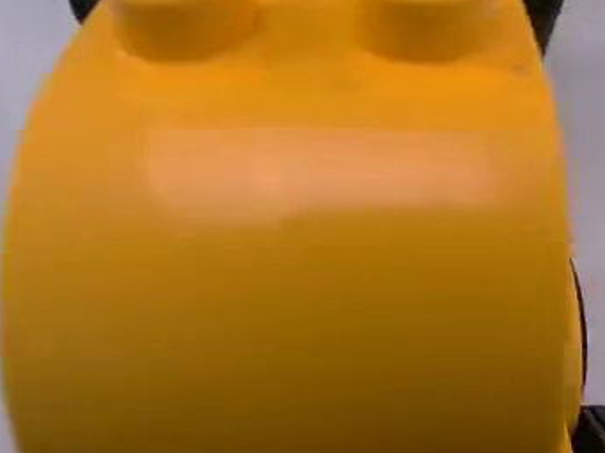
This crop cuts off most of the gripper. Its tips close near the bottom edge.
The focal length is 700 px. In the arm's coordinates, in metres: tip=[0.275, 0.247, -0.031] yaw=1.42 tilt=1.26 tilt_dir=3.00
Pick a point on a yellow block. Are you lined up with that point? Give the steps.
Yellow block: pixel (284, 265)
Going straight down, the gripper lands at: (372, 450)
Gap right in the picture ≈ -0.003 m
Gap up in the picture ≈ -0.019 m, after correcting for the viewing angle (in raw pixels, the point is above the landing spot)
Picture right, in the arm's axes = (cos(yaw), sin(yaw)) = (cos(1.42), sin(1.42)) = (0.150, 0.989)
Picture up, in the arm's axes = (-sin(yaw), cos(yaw)) = (-0.989, 0.150)
Move = gap right * picture right + gap up * picture up = -0.003 * (0.150, 0.989) + (-0.019) * (-0.989, 0.150) = (0.018, -0.006) m
Target = tip + move = (0.275, 0.247) + (0.018, -0.006) = (0.293, 0.241) m
Length of the move = sqrt(0.018^2 + (-0.006)^2) = 0.019 m
Lined up (within 0.02 m)? 0.019 < 0.02, so yes
